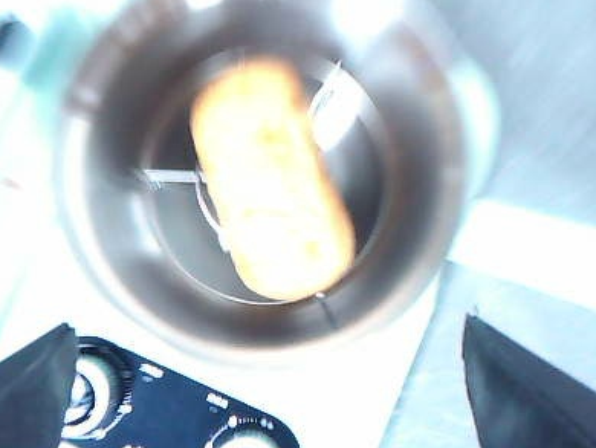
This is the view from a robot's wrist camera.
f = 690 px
[request] Estimate how far from the lens the orange-brown potato @ column 271, row 178 is.
[reply] 0.250 metres
[request] closest to cam between the spot at pixel column 503, row 113 and the spot at pixel column 231, row 127?
[reply] the spot at pixel column 231, row 127
[request] I need to know which is nearer the camera, the spot at pixel column 74, row 321 or the spot at pixel column 425, row 228.
[reply] the spot at pixel column 425, row 228
